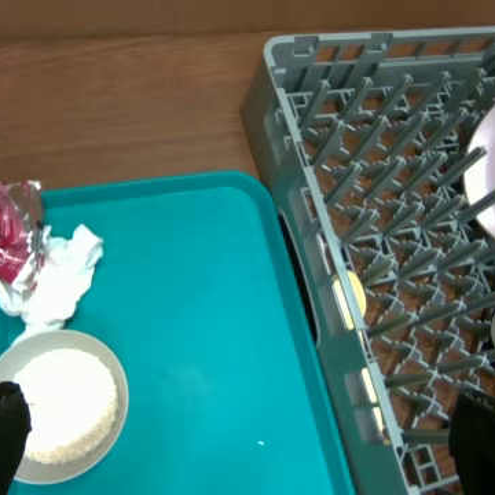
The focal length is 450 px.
Operator: Which sits nearest the claw tips: the bowl at (36, 473) or the red-and-silver wrapper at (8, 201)?
Robot: the bowl
